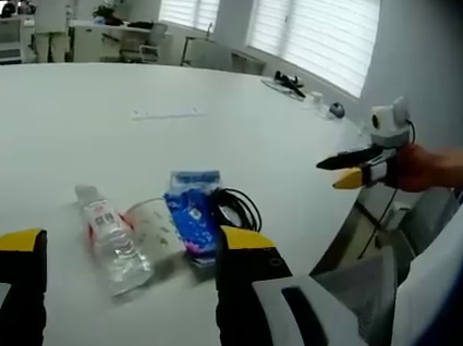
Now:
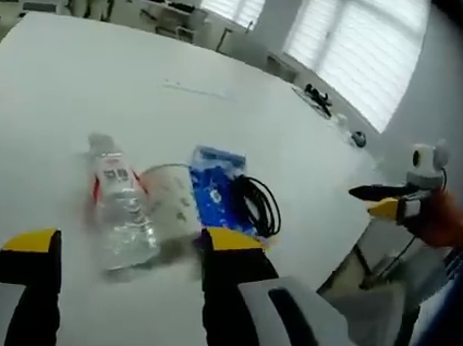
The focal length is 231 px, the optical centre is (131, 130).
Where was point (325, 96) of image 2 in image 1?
[295, 79]
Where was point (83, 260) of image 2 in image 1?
[93, 291]
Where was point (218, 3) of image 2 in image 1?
[175, 13]
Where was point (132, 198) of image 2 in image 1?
[121, 235]
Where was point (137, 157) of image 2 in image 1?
[119, 197]
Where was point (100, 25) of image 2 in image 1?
[66, 67]
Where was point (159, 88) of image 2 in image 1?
[130, 122]
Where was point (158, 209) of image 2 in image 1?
[145, 239]
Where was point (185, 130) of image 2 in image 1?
[160, 158]
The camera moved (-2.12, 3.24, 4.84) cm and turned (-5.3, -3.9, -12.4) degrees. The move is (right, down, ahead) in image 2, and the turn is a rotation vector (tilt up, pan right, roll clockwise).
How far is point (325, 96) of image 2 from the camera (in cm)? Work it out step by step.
Same point in image 1: (295, 79)
Lens distortion: too large to triangulate
Depth ≈ 133.9 cm
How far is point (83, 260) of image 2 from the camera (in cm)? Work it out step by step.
Same point in image 1: (93, 291)
Lens distortion: too large to triangulate
Depth ≈ 20.7 cm
